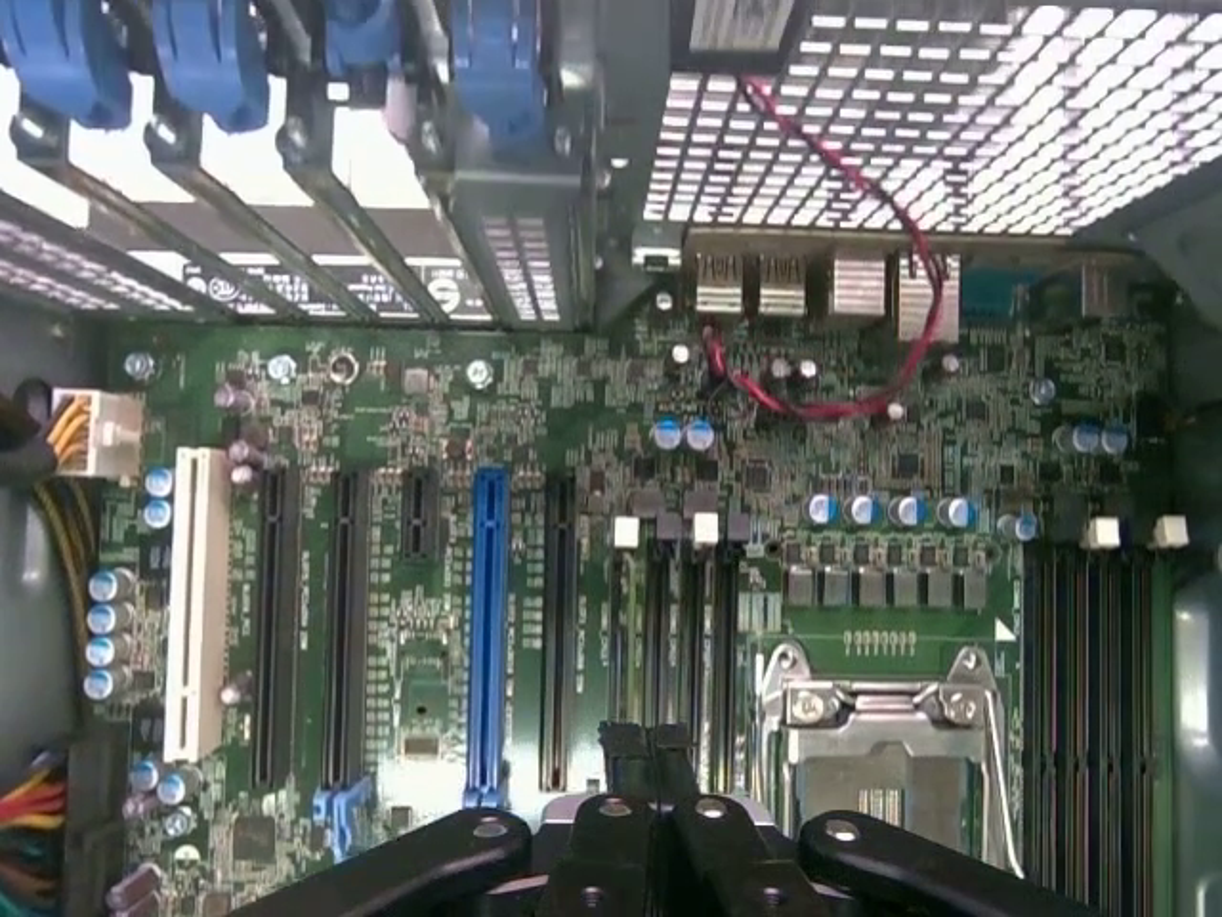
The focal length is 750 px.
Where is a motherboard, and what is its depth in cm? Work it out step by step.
Position in the image: (482, 545)
Opposite edges: (121, 612), (1167, 593)
Span in the image = √((1167 − 121)² + (612 − 593)²) = 1046 px
Physical span ≈ 31.2 cm
Depth = focal length × physical span / span in the image = 750 × 31.2 / 1046 = 22.4 cm
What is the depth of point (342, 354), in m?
0.222
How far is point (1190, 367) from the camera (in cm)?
22.2
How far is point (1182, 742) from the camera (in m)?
0.224
